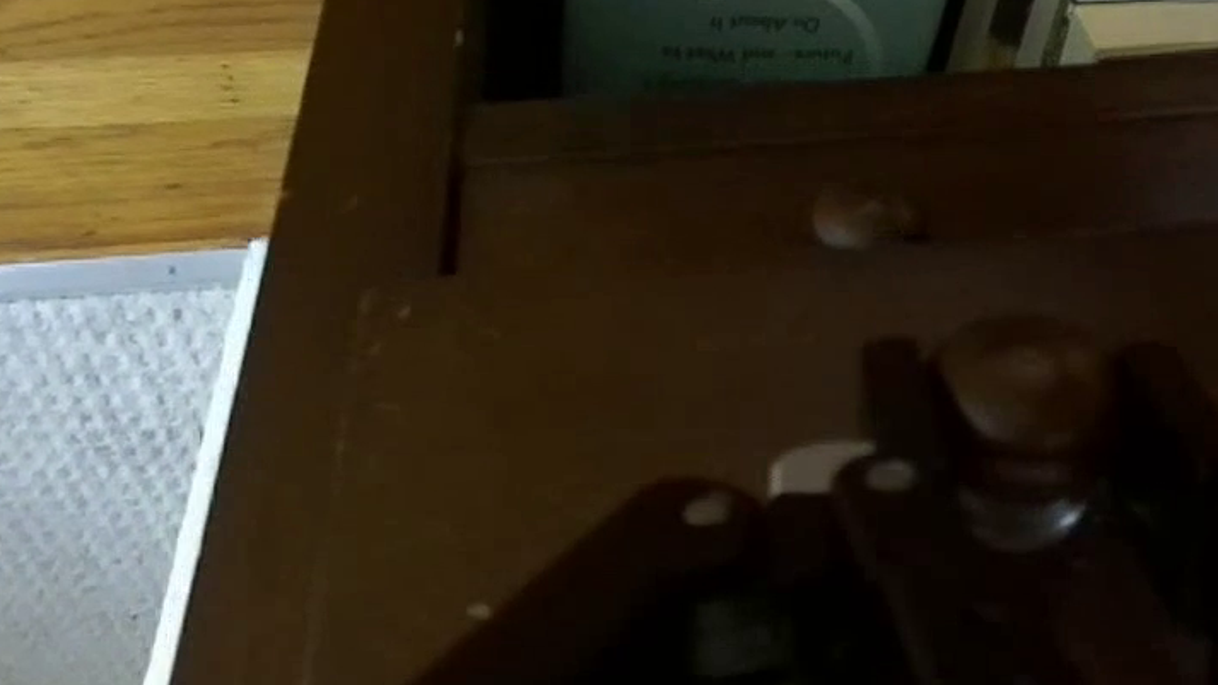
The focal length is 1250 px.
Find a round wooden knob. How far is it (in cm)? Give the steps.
Location: (861, 219)
Opposite edges: (812, 216), (921, 216)
Span in the image = 921 - 812 = 109 px
Real span: about 2.5 cm
Depth = focal length * real span / span in the image = 1250 * 2.5 / 109 = 28.7 cm
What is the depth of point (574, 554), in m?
0.11
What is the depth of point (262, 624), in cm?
22.0
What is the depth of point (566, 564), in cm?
10.8
